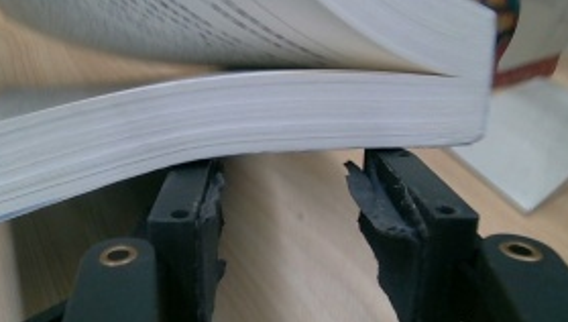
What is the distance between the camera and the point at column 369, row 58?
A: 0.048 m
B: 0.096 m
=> B
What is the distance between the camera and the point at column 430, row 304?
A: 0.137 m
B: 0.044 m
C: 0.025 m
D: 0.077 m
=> D
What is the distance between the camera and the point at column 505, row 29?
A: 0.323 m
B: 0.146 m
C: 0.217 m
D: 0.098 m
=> A
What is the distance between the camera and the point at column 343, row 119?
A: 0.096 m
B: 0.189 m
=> A
